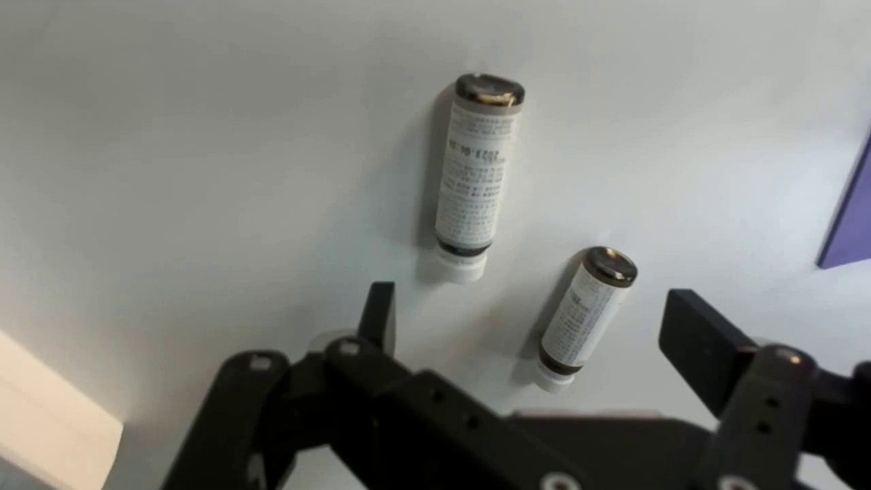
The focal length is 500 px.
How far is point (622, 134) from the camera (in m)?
0.200
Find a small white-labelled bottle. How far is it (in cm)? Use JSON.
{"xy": [606, 274], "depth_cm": 22.0}
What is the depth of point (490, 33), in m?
0.169
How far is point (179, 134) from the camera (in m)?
0.171
